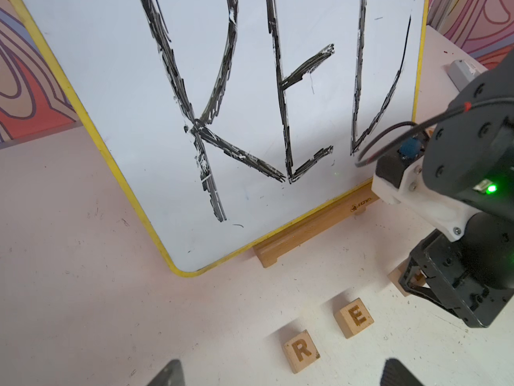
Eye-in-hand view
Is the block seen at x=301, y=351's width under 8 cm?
yep
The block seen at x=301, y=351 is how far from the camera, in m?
about 0.287 m
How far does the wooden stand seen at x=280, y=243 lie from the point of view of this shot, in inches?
about 12.7 in
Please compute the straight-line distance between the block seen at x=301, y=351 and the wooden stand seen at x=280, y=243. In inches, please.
about 4.5 in
